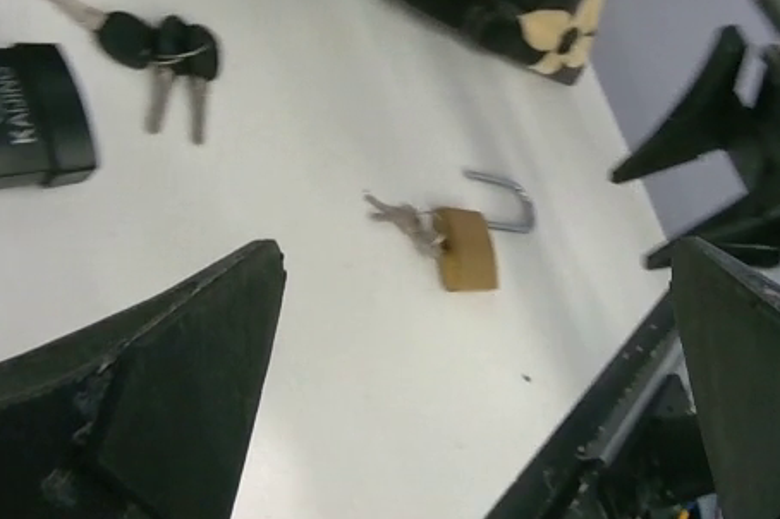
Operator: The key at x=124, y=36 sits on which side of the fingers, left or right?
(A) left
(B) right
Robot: (A)
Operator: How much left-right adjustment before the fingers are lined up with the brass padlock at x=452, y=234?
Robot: left: 1.7 centimeters
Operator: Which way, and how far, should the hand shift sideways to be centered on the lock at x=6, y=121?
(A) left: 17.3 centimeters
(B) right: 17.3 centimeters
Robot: (A)
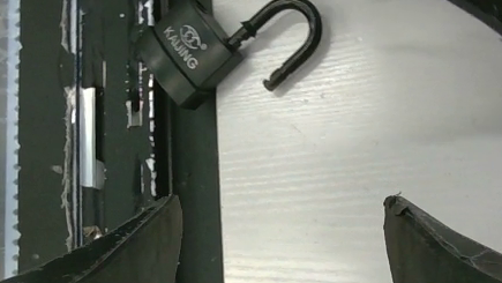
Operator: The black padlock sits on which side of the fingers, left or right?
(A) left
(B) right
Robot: (A)
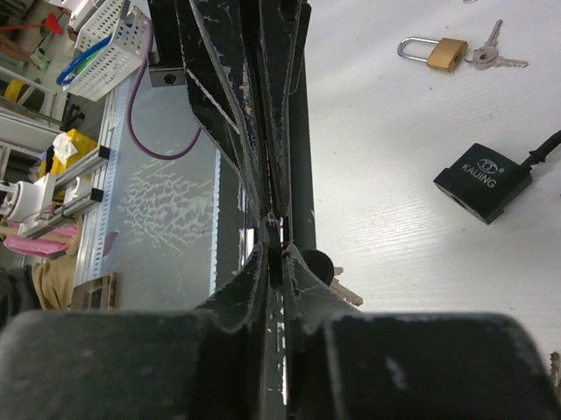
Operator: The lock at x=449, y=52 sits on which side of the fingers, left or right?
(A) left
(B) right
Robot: (B)
